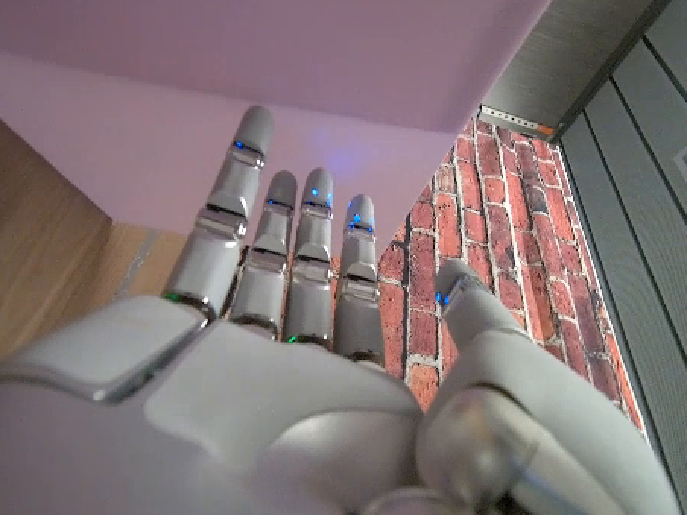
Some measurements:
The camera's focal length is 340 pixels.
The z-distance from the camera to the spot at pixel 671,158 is 145.1 centimetres.
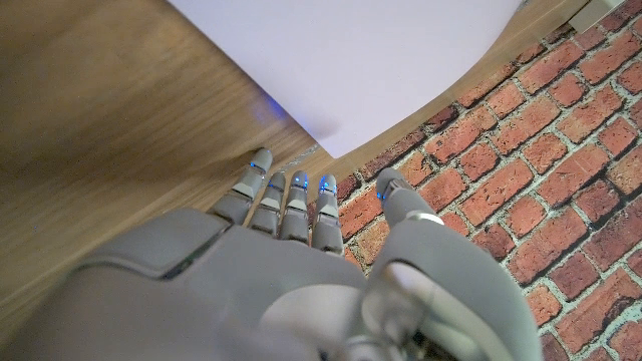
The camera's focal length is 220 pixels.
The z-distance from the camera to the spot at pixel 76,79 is 7.7 centimetres.
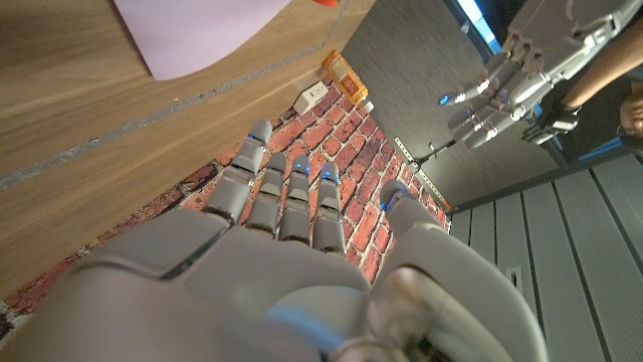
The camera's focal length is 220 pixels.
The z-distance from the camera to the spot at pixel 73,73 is 18.5 centimetres.
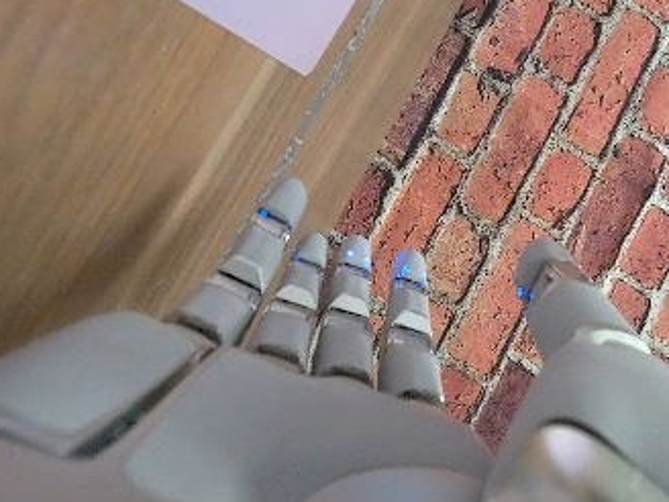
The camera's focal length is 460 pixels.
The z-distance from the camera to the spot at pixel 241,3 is 18.0 centimetres.
